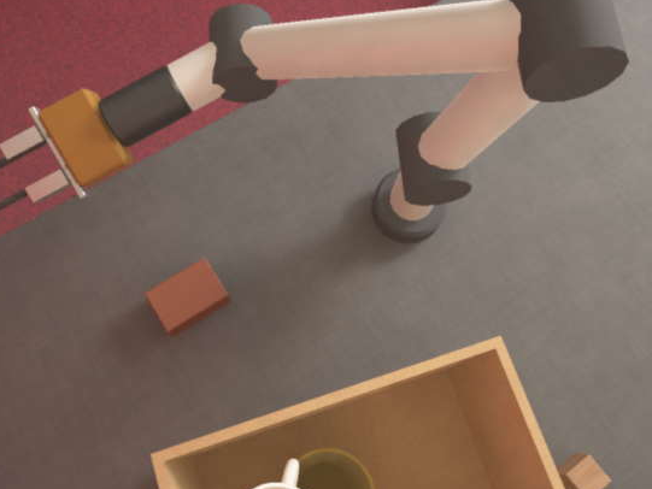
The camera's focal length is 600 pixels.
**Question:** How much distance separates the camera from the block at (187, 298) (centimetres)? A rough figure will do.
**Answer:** 64

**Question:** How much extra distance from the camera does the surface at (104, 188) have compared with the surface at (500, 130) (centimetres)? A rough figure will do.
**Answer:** 22

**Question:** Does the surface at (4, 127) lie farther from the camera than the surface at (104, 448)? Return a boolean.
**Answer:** True

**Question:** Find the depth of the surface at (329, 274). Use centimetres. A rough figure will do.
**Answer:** 69

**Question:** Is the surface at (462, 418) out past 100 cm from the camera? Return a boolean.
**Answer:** False

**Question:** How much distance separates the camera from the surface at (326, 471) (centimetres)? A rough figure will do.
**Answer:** 62

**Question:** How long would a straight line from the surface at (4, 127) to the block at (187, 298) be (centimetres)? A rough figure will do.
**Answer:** 132

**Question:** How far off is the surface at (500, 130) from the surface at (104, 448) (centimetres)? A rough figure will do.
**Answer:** 50

